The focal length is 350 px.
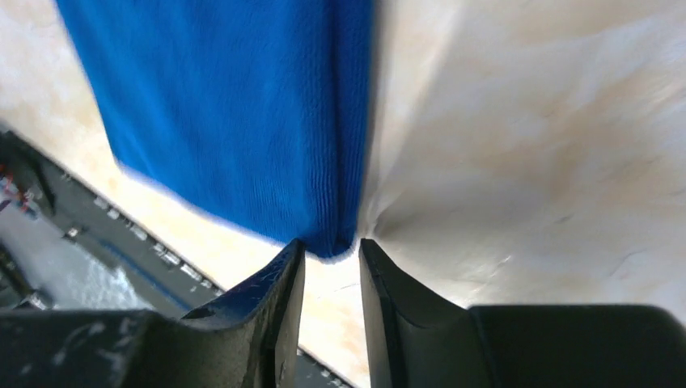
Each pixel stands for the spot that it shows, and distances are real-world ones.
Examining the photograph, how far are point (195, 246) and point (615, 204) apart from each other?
24.1 cm

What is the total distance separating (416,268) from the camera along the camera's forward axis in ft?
0.500

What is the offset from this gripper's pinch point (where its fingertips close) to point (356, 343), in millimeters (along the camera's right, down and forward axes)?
(12, 68, 60)

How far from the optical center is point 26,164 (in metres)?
0.325

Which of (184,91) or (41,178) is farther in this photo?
(41,178)

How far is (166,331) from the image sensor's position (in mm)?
35

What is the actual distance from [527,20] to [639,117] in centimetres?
3.7

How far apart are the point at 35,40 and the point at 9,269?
68.2cm

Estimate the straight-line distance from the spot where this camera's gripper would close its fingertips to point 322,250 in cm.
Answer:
1.1

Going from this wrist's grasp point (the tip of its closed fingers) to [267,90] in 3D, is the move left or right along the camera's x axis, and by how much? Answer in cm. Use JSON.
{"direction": "left", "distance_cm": 2.4}

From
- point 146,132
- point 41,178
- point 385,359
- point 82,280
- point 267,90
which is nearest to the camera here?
point 385,359

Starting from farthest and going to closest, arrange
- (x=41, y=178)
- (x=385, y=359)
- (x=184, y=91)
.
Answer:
(x=41, y=178)
(x=184, y=91)
(x=385, y=359)

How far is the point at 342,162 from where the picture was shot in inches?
5.25

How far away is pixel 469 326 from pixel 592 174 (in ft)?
0.287

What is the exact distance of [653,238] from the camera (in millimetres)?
99

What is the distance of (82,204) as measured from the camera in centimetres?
32.0

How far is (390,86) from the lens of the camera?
115 millimetres

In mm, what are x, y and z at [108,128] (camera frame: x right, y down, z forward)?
(-143, -42, 211)

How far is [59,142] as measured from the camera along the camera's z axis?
0.922 feet

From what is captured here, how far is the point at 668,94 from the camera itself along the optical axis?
8.1 cm

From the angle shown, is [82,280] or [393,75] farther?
[82,280]

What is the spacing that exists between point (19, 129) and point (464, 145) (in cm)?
38.7

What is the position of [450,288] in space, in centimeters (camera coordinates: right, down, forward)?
(4.6, 3.9, 14.8)

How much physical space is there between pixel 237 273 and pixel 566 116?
21.1 cm

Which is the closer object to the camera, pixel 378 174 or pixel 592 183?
pixel 592 183

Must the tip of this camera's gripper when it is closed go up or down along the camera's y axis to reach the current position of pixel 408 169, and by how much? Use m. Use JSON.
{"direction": "up", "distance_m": 0.030}

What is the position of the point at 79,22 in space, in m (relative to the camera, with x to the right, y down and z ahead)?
(-0.129, -0.085, 0.169)
